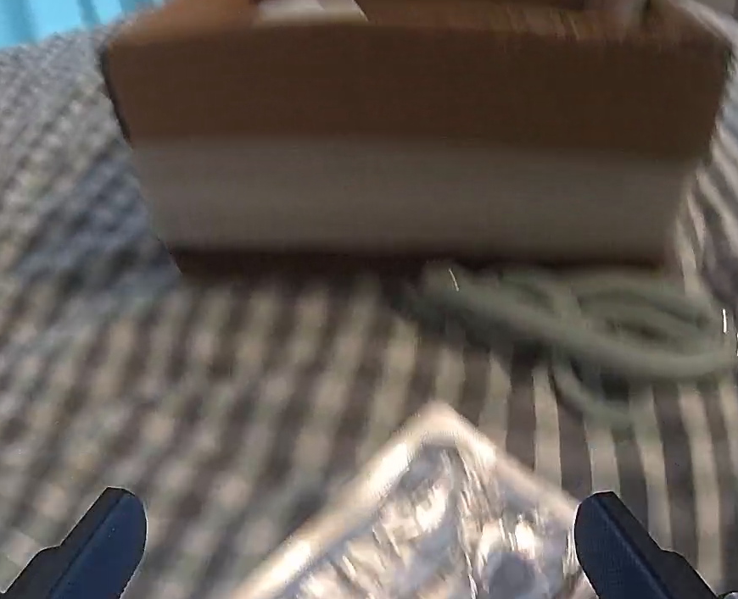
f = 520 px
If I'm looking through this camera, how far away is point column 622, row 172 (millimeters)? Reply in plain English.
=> About 162 millimetres from the camera.
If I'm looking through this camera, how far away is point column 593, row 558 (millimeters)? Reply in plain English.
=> About 91 millimetres from the camera.
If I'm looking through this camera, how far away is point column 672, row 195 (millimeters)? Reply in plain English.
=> About 167 millimetres from the camera.
